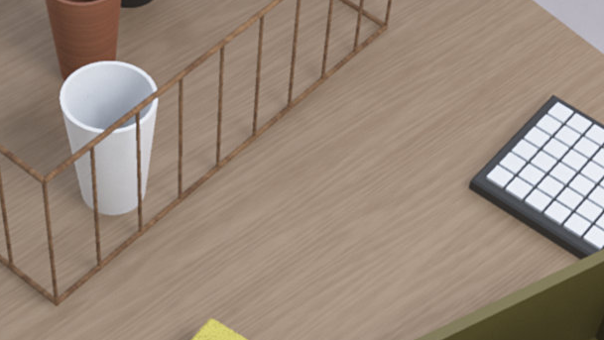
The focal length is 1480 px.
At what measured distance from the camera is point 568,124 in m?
1.260

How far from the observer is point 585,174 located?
4.020 ft

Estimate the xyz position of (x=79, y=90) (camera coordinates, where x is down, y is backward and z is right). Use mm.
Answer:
(-61, -1139, -170)

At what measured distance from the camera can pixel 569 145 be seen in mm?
1245

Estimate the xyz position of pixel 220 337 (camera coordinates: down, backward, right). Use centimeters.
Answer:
(12.3, -108.5, -6.0)

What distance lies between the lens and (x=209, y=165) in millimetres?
1226

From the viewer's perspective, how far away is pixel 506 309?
101.0 centimetres

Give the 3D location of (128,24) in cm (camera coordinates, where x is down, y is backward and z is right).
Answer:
(-13.0, -132.2, -15.4)

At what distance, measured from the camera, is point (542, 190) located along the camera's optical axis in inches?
47.75

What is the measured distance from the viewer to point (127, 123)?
3.862 ft

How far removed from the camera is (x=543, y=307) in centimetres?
104.2

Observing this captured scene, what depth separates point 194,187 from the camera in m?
1.204
